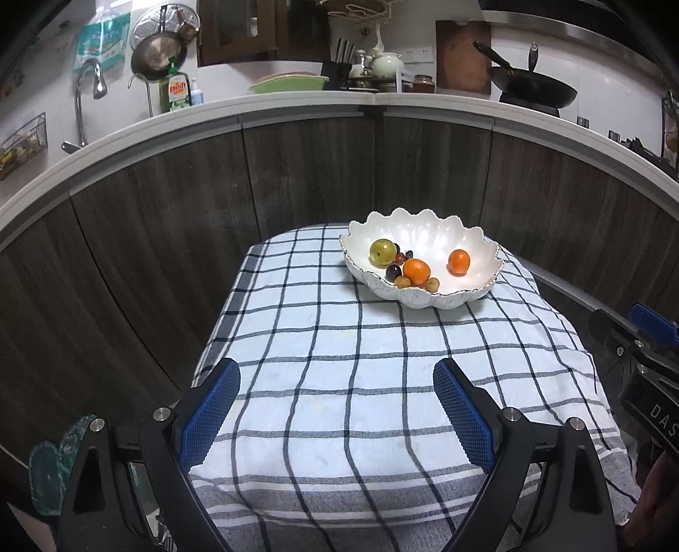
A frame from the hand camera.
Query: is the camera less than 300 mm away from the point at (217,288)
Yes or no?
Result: No.
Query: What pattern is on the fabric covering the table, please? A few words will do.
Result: Dark checked lines on white
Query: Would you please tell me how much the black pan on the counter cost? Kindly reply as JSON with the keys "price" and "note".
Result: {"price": null, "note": "I'm sorry, the price can't be told from the photo."}
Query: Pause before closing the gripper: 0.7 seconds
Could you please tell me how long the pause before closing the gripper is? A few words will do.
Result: 0.7 seconds
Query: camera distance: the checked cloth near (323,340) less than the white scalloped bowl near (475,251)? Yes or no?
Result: Yes.
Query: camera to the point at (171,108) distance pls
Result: 606 mm.
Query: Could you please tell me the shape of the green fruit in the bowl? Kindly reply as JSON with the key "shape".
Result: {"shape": "round"}
